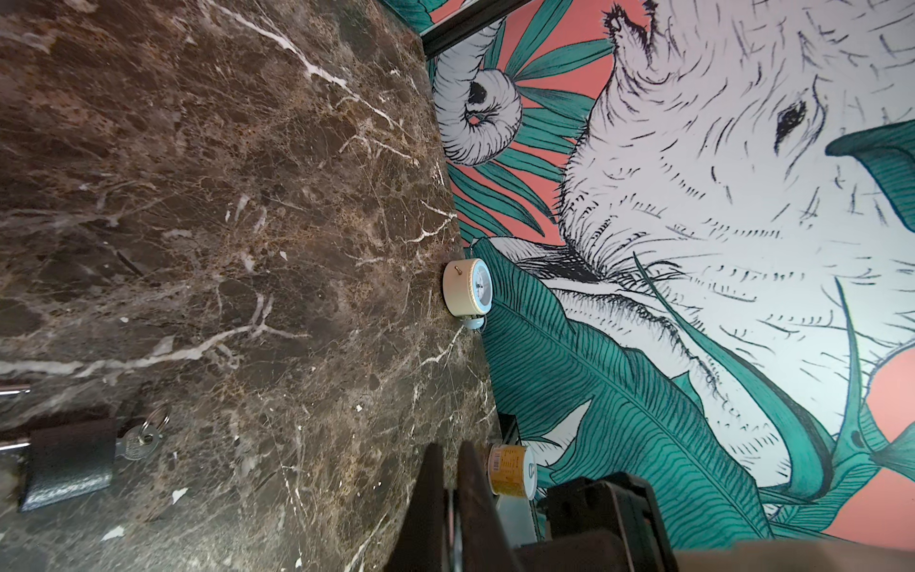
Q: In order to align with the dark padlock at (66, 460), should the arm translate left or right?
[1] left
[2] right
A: [1]
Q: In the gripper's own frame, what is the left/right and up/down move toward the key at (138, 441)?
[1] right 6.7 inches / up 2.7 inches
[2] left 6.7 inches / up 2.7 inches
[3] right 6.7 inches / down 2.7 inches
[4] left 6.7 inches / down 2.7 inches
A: [4]
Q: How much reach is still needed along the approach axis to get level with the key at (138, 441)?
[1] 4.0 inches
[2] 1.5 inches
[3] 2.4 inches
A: [3]
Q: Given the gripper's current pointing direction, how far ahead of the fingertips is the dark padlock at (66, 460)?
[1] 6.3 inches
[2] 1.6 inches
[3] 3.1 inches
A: [2]
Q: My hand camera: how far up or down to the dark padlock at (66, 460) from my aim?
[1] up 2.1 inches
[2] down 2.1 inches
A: [2]
